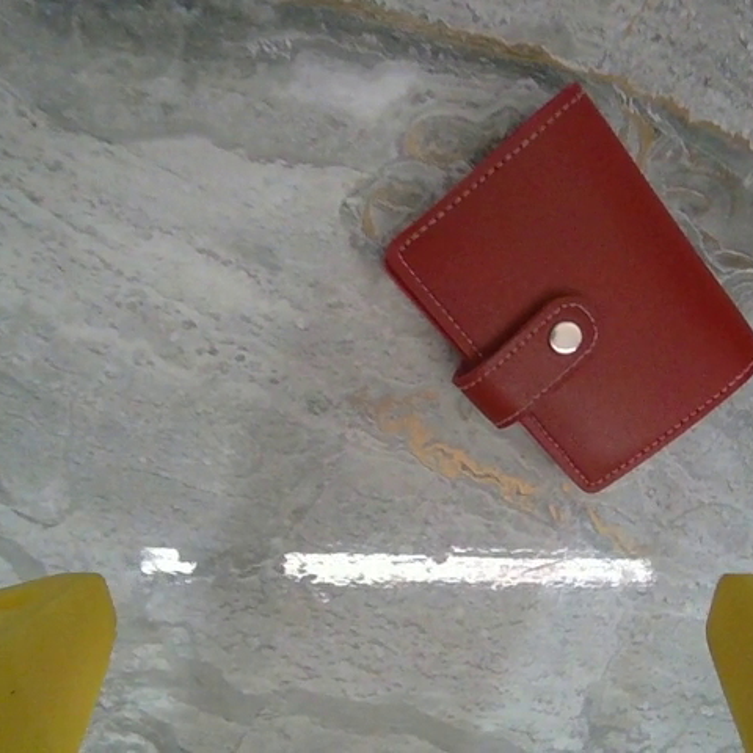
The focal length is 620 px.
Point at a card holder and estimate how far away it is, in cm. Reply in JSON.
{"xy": [598, 333], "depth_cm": 18.3}
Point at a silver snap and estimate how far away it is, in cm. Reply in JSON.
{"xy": [567, 336], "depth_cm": 17.8}
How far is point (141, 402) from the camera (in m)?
0.18
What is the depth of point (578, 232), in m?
0.18
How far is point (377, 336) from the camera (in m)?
0.19
